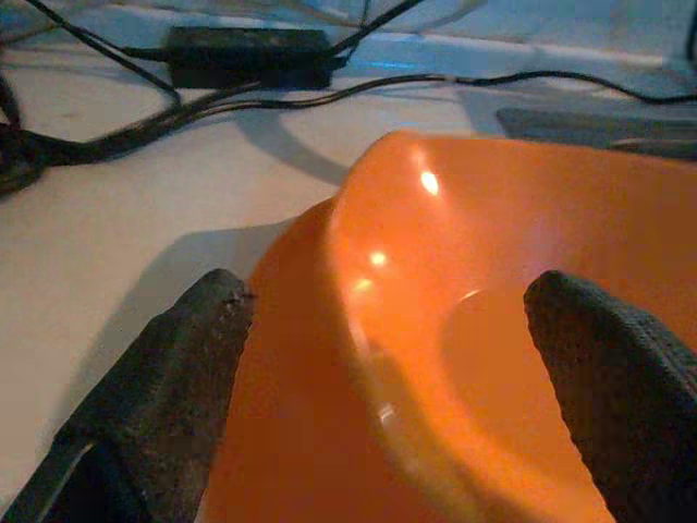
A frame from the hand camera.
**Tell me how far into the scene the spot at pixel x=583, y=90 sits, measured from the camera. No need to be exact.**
17 inches

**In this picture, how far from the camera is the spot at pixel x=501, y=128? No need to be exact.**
14 inches

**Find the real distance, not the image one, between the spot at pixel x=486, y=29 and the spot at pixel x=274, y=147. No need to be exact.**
9 inches

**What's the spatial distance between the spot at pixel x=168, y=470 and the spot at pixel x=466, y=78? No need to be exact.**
17 inches

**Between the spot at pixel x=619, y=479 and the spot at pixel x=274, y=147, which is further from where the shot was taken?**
the spot at pixel x=274, y=147

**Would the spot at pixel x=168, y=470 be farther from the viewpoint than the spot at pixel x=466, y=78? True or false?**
false

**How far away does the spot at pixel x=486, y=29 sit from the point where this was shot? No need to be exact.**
15 inches

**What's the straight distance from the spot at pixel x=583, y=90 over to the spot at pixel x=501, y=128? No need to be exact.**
5 inches

